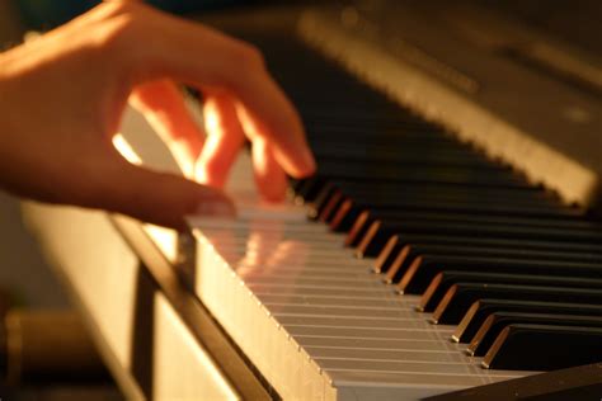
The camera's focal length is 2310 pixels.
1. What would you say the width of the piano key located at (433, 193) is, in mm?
My estimate is 11 mm.
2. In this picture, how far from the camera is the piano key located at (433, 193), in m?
That's 0.763 m.
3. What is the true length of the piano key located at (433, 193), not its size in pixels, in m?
It comes to about 0.090 m.
